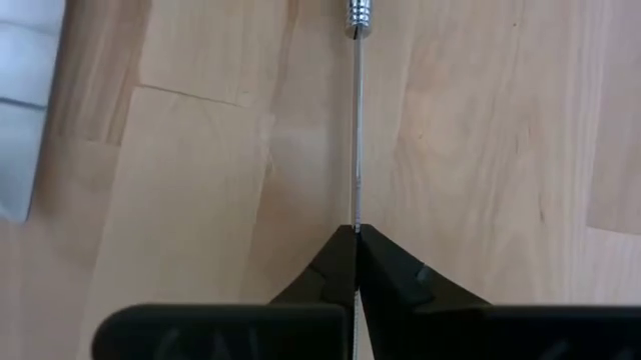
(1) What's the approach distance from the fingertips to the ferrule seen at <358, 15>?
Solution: 0.030 meters
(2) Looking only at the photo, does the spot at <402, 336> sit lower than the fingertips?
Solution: yes
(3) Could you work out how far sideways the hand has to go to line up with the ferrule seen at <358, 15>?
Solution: 0.002 meters to the right
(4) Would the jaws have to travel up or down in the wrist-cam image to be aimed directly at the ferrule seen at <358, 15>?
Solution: up
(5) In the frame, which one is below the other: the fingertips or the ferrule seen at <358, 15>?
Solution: the fingertips
